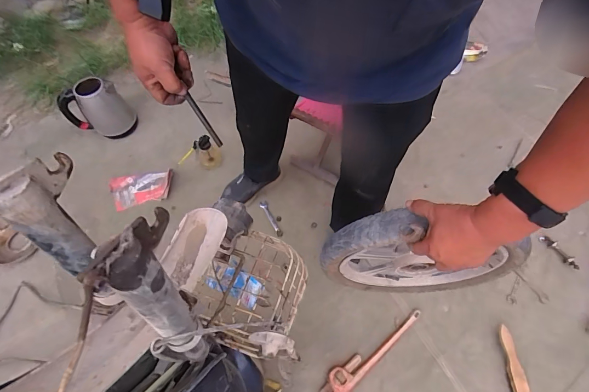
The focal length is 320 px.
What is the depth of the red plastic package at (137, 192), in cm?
119.1
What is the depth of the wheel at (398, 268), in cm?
62.1
